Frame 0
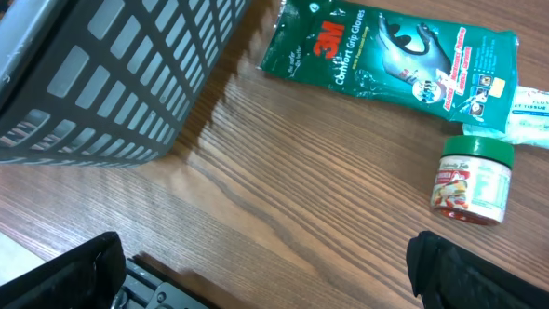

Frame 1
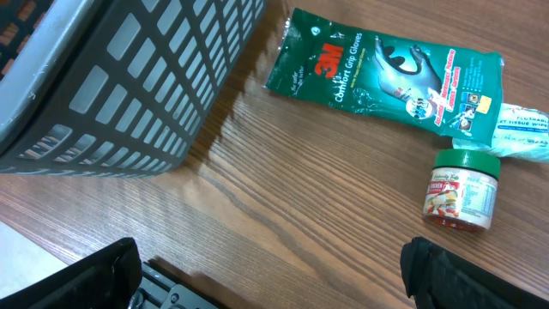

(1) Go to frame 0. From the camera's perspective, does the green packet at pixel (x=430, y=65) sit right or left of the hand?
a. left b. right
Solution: b.
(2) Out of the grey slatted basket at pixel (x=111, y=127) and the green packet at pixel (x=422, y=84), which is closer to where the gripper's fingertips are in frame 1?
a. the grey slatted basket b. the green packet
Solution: a.
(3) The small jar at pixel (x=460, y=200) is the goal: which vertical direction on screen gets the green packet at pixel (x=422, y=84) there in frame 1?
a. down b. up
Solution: a.
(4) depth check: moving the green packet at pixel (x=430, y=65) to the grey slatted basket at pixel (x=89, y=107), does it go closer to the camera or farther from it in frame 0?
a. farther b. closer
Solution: b.
